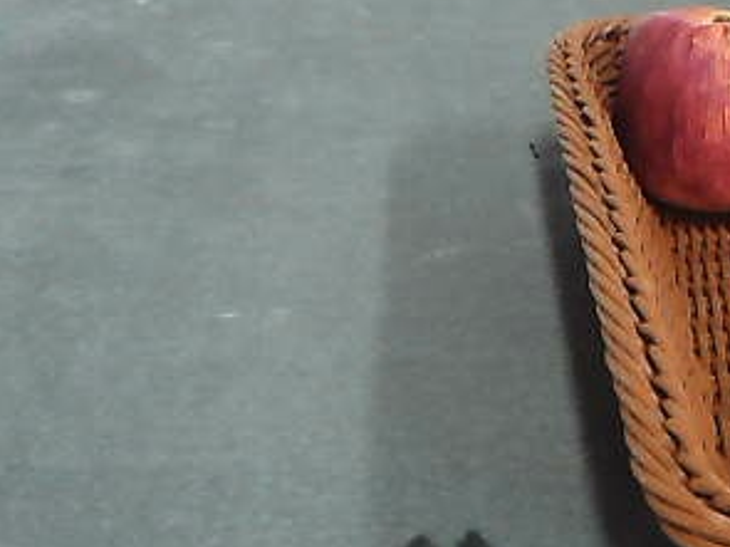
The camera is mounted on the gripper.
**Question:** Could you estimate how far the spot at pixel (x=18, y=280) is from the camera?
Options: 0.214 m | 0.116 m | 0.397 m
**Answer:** 0.397 m

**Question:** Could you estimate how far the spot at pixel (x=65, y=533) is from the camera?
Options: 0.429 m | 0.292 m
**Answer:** 0.292 m

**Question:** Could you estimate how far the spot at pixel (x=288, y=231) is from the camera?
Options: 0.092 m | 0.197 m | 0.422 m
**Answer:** 0.422 m

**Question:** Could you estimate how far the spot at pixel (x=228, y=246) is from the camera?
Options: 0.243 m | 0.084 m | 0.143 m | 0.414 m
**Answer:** 0.414 m

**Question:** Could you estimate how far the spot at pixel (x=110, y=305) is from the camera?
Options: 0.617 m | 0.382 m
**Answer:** 0.382 m

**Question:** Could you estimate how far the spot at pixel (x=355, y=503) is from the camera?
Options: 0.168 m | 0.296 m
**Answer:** 0.296 m

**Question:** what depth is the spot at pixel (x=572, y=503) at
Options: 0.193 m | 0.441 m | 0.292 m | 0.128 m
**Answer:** 0.292 m

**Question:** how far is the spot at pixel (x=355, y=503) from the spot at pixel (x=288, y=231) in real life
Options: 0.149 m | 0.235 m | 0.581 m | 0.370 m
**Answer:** 0.149 m

